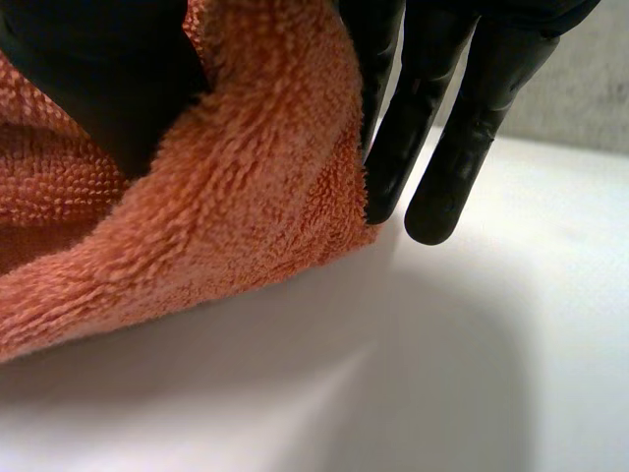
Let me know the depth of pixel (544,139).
Maybe 520 mm.
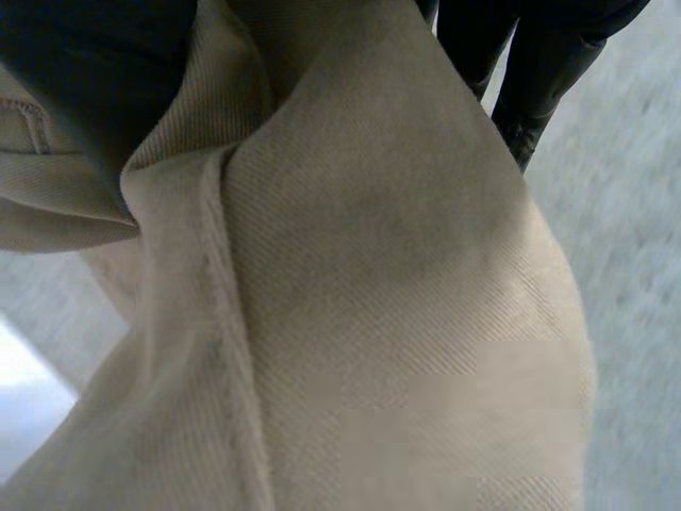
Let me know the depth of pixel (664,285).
Maybe 463 mm.
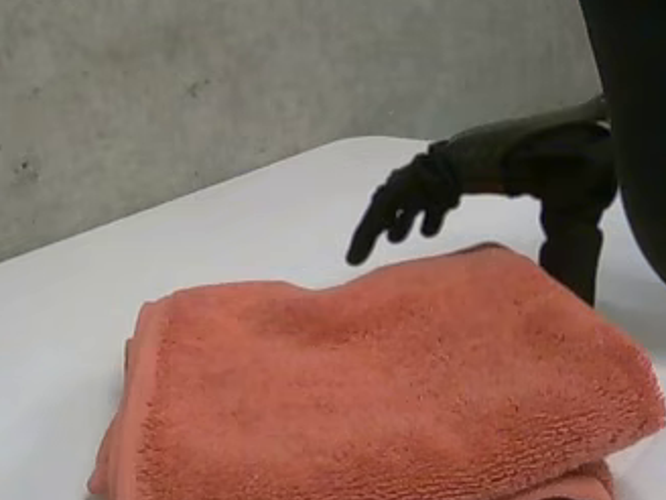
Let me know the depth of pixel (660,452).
Maybe 358 mm.
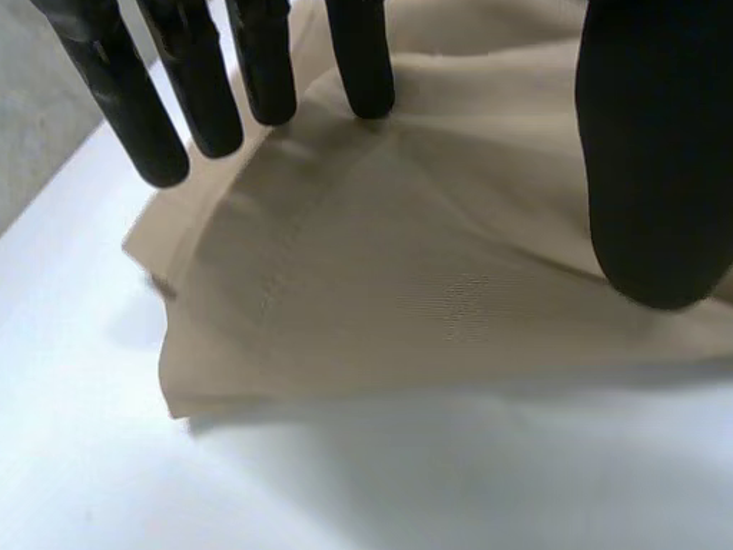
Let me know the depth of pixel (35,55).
Maybe 498 mm.
